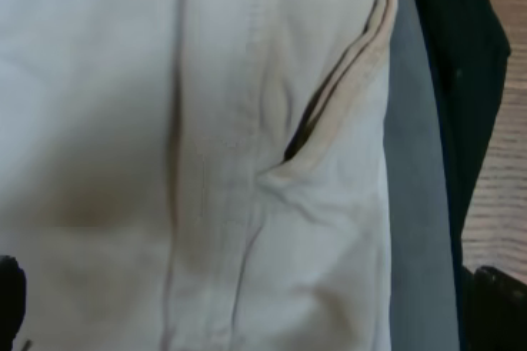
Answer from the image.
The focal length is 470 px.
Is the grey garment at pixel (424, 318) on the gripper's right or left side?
right
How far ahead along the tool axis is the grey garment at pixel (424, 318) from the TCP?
43 mm
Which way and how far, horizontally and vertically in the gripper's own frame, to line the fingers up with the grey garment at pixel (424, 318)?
right by 62 mm, down by 60 mm
